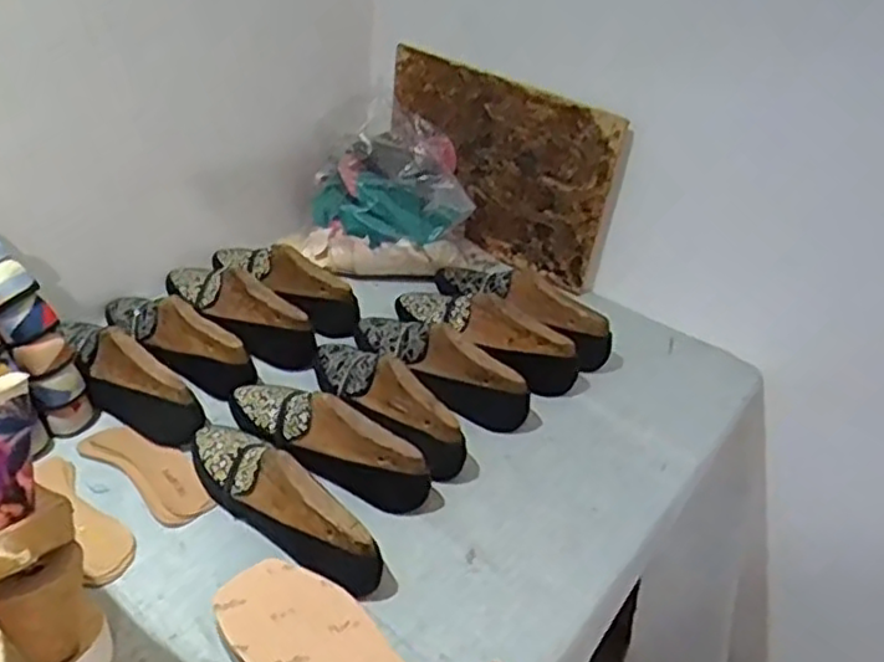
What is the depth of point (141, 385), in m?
0.831
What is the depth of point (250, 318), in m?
0.942
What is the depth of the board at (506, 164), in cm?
110.6
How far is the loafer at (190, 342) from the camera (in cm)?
91.9
